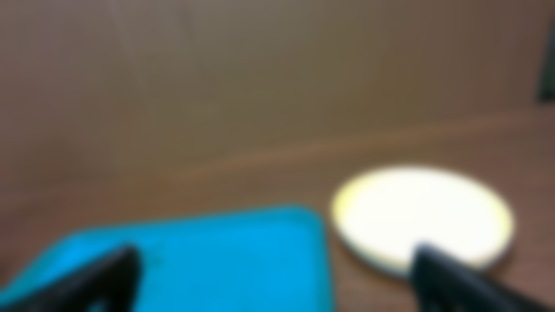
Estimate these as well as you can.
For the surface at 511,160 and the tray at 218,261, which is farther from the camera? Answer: The surface at 511,160 is deeper.
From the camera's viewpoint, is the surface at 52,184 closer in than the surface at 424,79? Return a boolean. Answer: False
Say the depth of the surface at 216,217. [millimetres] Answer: The depth is 413 millimeters.
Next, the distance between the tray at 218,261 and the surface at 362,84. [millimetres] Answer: Around 432 millimeters.
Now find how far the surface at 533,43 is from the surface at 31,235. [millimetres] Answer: Roughly 992 millimeters in a straight line.
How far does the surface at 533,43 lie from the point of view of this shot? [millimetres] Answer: Depth: 524 millimeters.
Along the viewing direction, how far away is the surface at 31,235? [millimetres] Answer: I'd say 504 millimeters.
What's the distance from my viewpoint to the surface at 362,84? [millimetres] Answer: Close to 571 millimeters.
